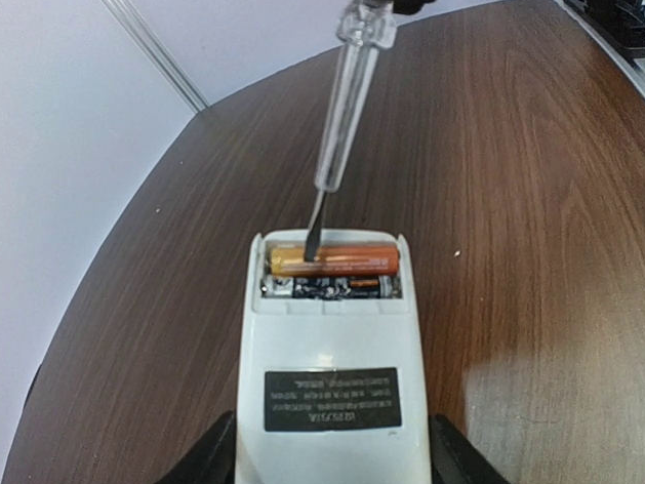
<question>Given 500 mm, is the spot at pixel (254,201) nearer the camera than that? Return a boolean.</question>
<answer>true</answer>
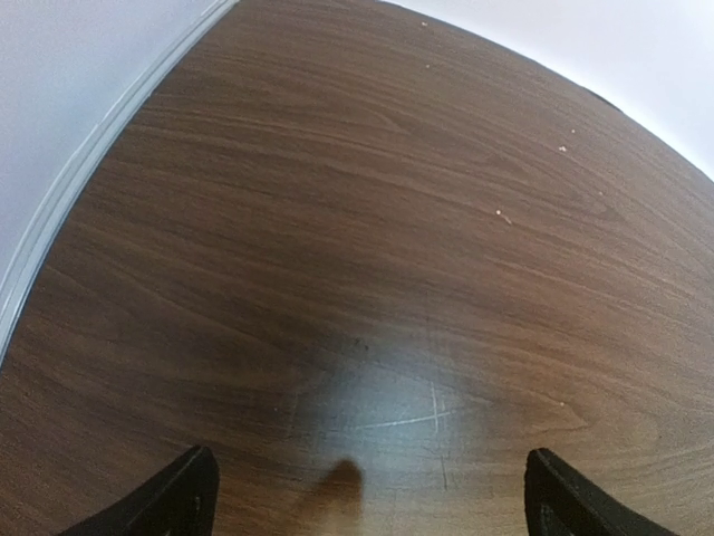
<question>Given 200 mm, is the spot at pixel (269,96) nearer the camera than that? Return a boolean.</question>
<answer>false</answer>
